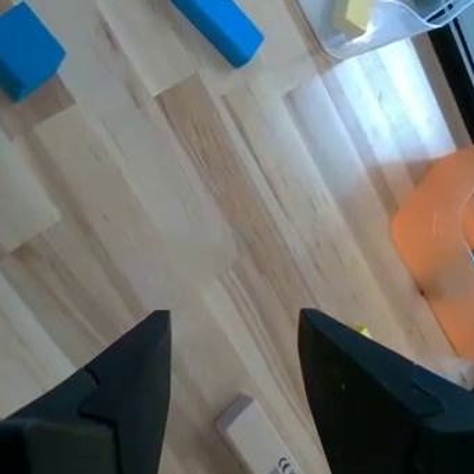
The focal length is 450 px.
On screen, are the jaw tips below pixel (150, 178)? Yes.
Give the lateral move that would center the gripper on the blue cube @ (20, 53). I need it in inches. Left: 3.8 inches.
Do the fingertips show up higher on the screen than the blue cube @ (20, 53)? No.
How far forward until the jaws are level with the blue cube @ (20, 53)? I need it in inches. About 5.6 inches.
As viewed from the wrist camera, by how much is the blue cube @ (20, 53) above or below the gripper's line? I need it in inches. Up: 2.7 inches.
